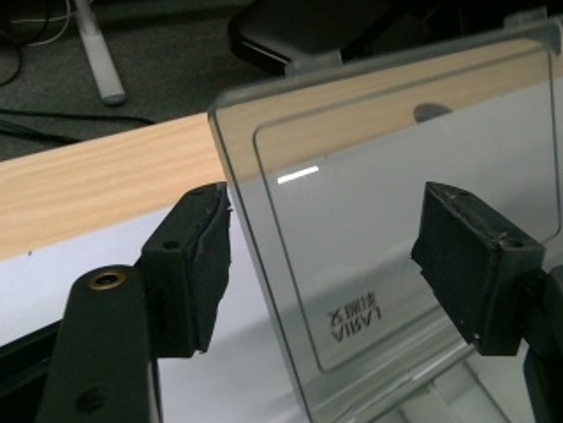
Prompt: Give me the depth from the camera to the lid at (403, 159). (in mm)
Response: 167

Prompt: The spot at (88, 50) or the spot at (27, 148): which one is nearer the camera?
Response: spot at (27, 148)

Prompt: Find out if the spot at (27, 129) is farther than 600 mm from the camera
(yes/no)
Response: Yes

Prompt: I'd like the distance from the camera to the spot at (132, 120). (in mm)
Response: 1203

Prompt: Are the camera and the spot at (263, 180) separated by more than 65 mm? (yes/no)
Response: Yes

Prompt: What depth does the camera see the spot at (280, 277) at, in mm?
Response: 149

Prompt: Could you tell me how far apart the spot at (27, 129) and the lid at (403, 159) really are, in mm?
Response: 1265

